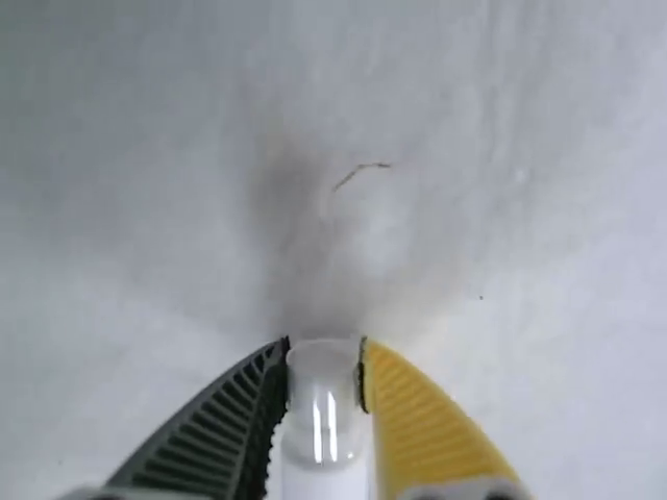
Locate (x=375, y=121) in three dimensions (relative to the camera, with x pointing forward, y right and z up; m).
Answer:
(0.112, 0.012, 0.029)

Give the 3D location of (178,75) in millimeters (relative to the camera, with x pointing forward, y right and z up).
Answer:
(109, -34, 39)

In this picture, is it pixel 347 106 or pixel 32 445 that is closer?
pixel 347 106

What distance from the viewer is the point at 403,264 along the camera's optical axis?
13.1 cm

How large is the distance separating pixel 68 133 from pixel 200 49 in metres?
0.04

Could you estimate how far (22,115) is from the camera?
0.376 feet

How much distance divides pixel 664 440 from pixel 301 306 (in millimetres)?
130

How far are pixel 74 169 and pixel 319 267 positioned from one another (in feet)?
0.22

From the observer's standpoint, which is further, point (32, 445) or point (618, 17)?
point (32, 445)

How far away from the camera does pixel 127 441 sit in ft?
0.55

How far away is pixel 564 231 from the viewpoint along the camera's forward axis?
0.12 metres

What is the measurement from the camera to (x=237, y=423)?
0.307 ft

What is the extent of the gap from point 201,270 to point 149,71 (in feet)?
0.17

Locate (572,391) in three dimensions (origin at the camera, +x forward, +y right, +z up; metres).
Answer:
(0.149, 0.077, -0.046)

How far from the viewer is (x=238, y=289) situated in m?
0.14

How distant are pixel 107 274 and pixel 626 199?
5.48 inches

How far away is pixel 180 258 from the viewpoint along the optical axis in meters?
0.13

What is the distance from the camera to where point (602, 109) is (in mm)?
109

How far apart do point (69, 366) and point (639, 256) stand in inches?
6.69

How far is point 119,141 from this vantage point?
117 mm
